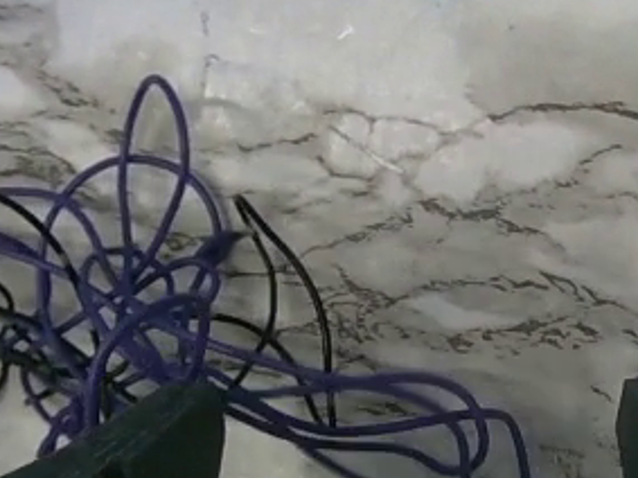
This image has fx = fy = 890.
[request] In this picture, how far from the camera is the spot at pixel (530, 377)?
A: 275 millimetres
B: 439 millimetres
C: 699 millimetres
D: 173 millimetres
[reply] D
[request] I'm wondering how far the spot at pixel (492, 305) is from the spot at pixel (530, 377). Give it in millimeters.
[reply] 16 millimetres
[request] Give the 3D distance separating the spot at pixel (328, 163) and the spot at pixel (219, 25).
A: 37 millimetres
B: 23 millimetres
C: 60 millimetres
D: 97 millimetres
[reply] A
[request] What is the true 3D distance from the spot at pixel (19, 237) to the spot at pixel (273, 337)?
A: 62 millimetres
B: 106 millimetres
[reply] A
